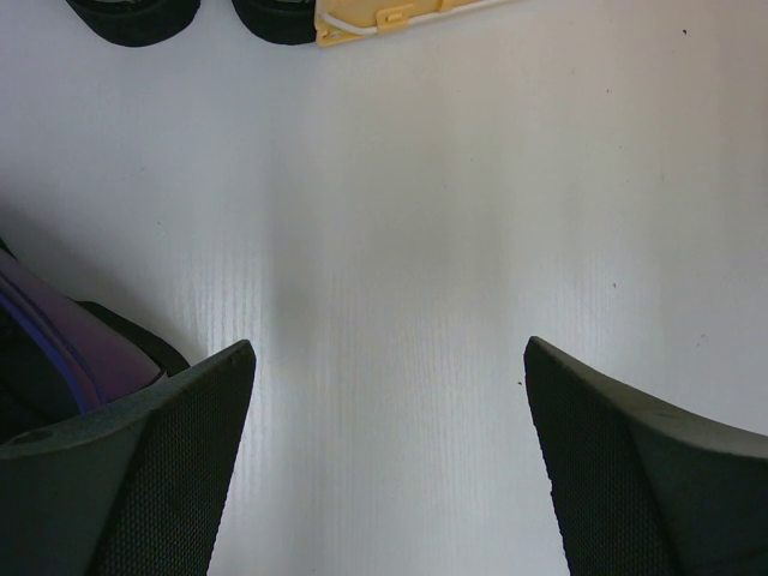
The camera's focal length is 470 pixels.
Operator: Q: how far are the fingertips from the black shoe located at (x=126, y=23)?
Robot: approx. 0.239 m
